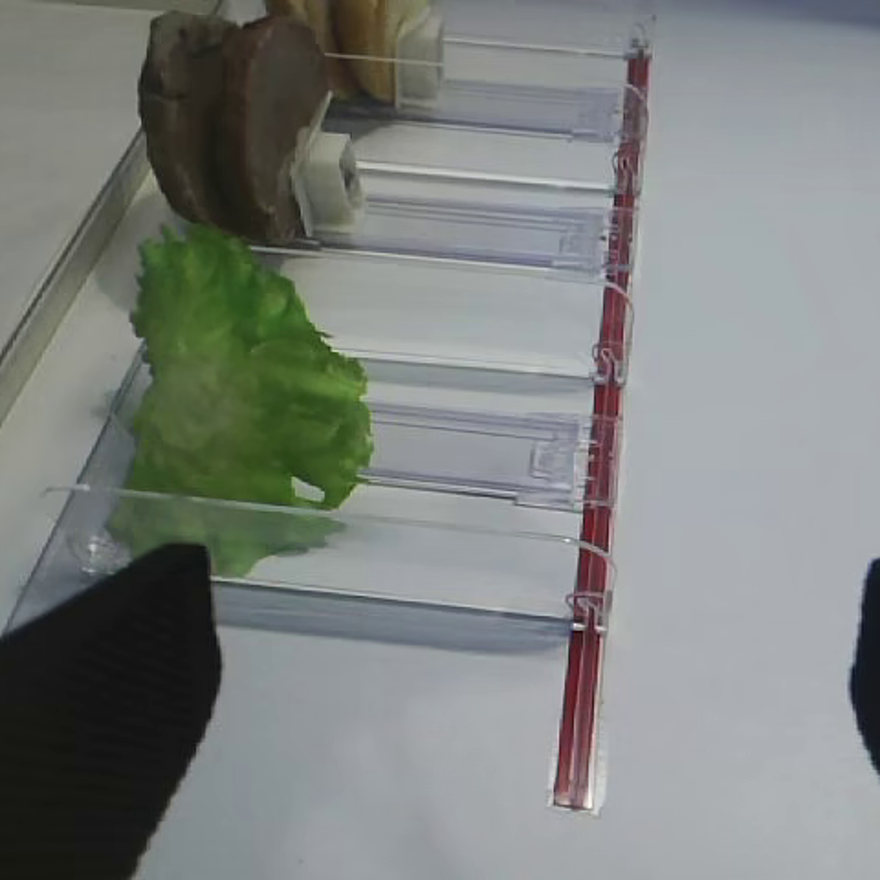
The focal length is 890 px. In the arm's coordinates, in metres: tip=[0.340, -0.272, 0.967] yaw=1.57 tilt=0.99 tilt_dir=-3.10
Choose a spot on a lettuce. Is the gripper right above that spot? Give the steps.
Lettuce: at (242, 393)
Where the gripper would land: (581, 836)
Gap right in the image ~ -0.101 m
Gap up in the image ~ 0.116 m
Image right, in the arm's axes = (cos(yaw), sin(yaw)) = (cos(1.57), sin(1.57)) = (0.001, 1.000)
Image up, in the arm's axes = (-sin(yaw), cos(yaw)) = (-1.000, 0.001)
Move = gap right * image right + gap up * image up = -0.101 * (0.001, 1.000) + 0.116 * (-1.000, 0.001) = (-0.116, -0.101) m
New position = tip + move = (0.340, -0.272) + (-0.116, -0.101) = (0.224, -0.373) m
Length of the move = sqrt((-0.116)**2 + (-0.101)**2) = 0.154 m
Lined up (within 0.02 m)? 0.154 >= 0.02, so no
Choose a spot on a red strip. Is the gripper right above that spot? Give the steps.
Red strip: at (591, 607)
Where the gripper would land: (581, 836)
Gap right in the image ~ 0.005 m
Gap up in the image ~ 0.071 m
Image right, in the arm's axes = (cos(yaw), sin(yaw)) = (cos(1.57), sin(1.57)) = (0.001, 1.000)
Image up, in the arm's axes = (-sin(yaw), cos(yaw)) = (-1.000, 0.001)
Move = gap right * image right + gap up * image up = 0.005 * (0.001, 1.000) + 0.071 * (-1.000, 0.001) = (-0.071, 0.005) m
New position = tip + move = (0.340, -0.272) + (-0.071, 0.005) = (0.269, -0.267) m
Length of the move = sqrt((-0.071)**2 + 0.005**2) = 0.071 m
Lined up (within 0.02 m)? 0.071 >= 0.02, so no
